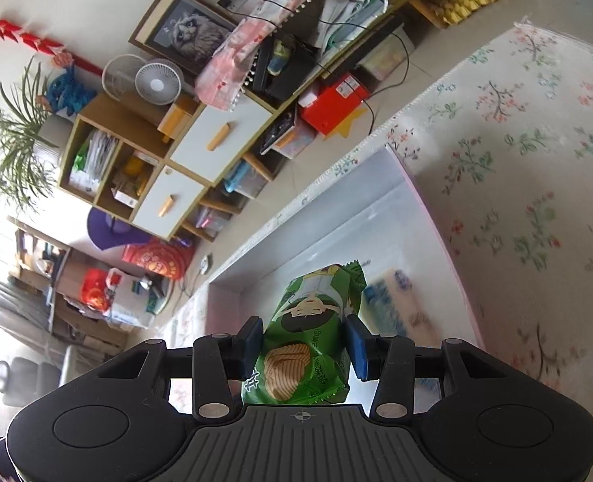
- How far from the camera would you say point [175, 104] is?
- 88.5 cm
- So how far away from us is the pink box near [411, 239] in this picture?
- 22.2 cm
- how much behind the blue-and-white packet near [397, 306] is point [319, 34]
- 59.4 cm
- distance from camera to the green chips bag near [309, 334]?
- 11.6 cm
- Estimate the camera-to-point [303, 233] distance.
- 29.2 cm
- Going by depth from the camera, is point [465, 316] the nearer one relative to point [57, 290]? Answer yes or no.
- yes
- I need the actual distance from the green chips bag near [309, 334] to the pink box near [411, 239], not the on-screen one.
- 14.0 cm
